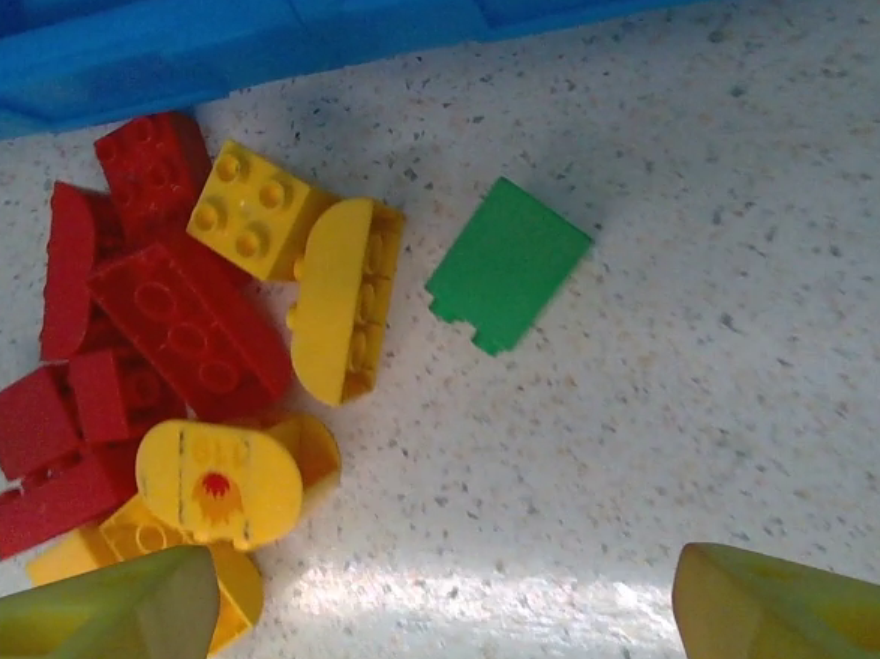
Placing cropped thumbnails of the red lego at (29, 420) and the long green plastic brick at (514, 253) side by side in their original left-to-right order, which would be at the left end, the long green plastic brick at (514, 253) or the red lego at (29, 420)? the red lego
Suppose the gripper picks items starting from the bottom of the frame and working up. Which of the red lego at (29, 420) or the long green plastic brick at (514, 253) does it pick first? the red lego
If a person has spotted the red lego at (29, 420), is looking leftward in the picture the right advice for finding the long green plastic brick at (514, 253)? no
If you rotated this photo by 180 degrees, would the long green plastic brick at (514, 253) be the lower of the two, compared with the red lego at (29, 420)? yes
